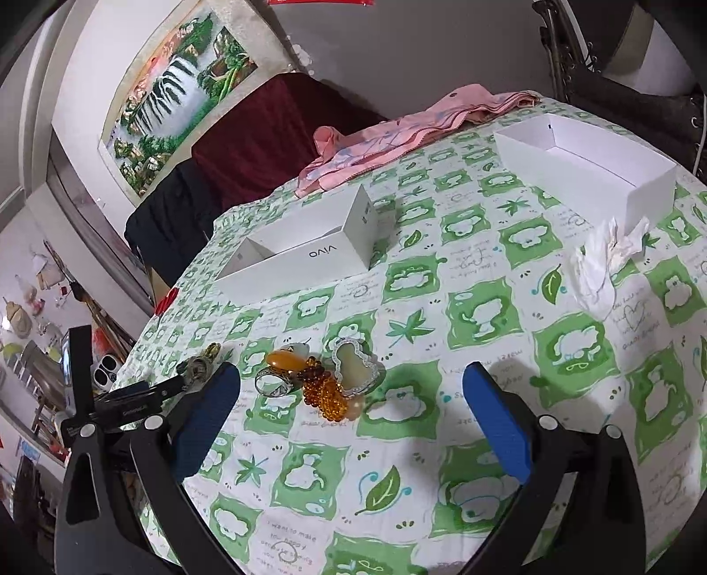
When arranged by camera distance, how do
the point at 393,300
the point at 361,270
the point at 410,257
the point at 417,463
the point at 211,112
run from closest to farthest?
the point at 417,463 < the point at 393,300 < the point at 410,257 < the point at 361,270 < the point at 211,112

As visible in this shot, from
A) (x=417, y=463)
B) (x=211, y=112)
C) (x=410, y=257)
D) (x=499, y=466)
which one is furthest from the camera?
(x=211, y=112)

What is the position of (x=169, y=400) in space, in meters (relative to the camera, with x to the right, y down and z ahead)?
(-0.212, 0.129, 0.246)

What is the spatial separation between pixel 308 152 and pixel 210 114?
507 millimetres

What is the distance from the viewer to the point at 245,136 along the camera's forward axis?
24.86 inches

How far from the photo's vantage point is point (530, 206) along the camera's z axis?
184 millimetres

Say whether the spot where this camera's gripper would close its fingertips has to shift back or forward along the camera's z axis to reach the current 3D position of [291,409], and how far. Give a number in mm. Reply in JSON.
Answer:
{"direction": "forward", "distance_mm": 37}

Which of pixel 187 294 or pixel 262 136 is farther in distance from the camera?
pixel 262 136

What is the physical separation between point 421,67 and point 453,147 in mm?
485

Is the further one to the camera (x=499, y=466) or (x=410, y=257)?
(x=410, y=257)

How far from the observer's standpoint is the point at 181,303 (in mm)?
470

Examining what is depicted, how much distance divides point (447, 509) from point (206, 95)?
1.137 metres

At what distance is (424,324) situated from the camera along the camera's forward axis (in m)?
0.164

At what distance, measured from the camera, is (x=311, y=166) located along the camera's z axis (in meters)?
0.601

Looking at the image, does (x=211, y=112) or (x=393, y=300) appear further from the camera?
(x=211, y=112)

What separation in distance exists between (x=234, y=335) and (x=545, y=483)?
0.291 meters

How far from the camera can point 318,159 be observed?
605 mm

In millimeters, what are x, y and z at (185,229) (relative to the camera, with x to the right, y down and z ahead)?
(-681, -247, 946)

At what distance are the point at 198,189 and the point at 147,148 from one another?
0.434 metres

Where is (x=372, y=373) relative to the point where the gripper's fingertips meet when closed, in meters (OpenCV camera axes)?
(0.011, 0.013, 0.026)

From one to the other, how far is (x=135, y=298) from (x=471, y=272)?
304.9cm

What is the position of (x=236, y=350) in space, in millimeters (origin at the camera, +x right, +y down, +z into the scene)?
(-116, 61, 252)

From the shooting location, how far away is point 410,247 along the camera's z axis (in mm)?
226

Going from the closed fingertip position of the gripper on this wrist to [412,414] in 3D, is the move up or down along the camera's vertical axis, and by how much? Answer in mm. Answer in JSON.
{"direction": "down", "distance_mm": 27}

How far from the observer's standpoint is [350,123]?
703mm

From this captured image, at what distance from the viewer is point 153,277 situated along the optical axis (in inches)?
39.90

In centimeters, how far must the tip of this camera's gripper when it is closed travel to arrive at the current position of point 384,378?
3.3
